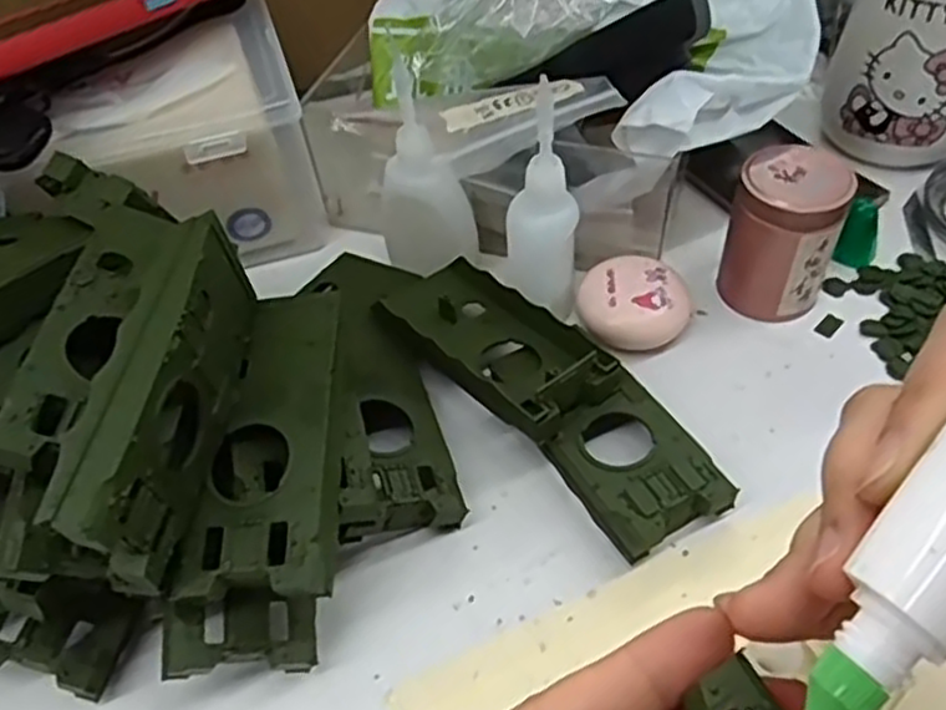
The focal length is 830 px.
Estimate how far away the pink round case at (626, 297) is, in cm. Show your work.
Edges: (576, 306), (693, 306)
True size ≈ 5.2 cm
Size in pixels = 693 − 576 = 117 px
Depth = focal length × true size / size in pixels = 830 × 5.2 / 117 = 36.9 cm
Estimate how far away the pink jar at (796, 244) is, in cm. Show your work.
Edges: (811, 146), (748, 317)
True size ≈ 7.9 cm
Size in pixels = √((811 − 748)² + (317 − 146)²) = 182 px
Depth = focal length × true size / size in pixels = 830 × 7.9 / 182 = 36.0 cm
